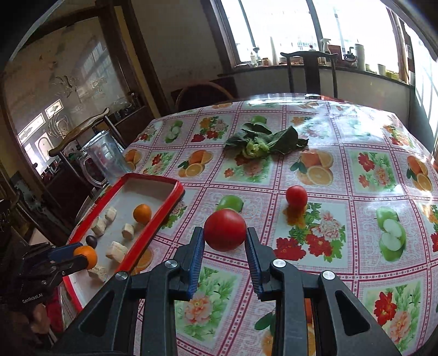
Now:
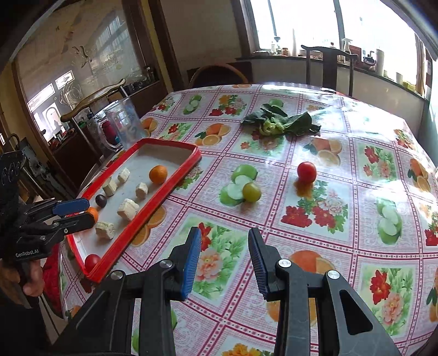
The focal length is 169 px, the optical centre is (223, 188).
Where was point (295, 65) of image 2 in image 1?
[277, 74]
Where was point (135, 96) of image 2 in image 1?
[121, 124]
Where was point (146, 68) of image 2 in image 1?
[130, 93]
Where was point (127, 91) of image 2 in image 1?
[113, 119]
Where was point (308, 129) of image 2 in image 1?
[295, 145]
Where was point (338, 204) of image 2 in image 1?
[334, 227]
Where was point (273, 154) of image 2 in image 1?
[259, 179]
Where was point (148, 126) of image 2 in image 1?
[132, 158]
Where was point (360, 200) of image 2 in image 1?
[358, 217]
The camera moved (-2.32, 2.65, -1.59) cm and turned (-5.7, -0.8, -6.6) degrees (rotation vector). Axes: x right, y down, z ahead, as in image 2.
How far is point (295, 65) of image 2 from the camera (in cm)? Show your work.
Match in image 1: (277, 74)
Lens distortion: too large to triangulate
Depth ≈ 104.9 cm
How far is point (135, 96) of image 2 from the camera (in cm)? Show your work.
Match in image 1: (121, 124)
Lens distortion: too large to triangulate
Depth ≈ 117.1 cm
